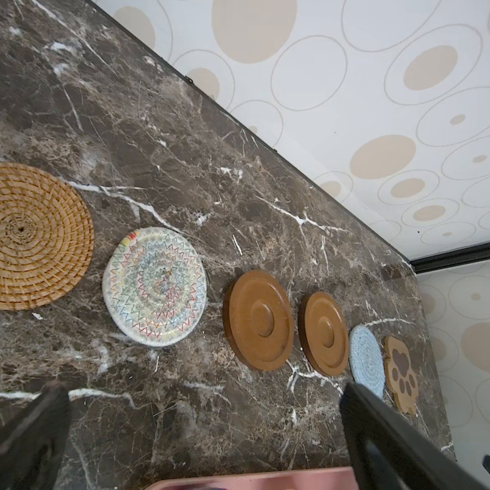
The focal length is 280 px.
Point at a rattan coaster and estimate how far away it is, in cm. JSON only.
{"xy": [4, 220], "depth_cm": 20.1}
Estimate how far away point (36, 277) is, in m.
0.202
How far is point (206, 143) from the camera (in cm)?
36.9
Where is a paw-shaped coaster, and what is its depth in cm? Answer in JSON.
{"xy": [402, 376], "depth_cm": 50.6}
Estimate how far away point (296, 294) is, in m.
0.395
